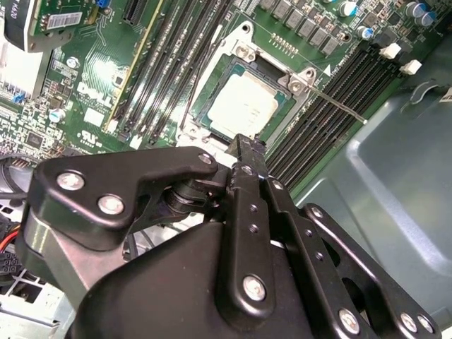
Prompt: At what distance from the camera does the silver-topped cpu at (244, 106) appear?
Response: approximately 20.6 cm

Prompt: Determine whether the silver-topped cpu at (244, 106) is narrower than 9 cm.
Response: yep

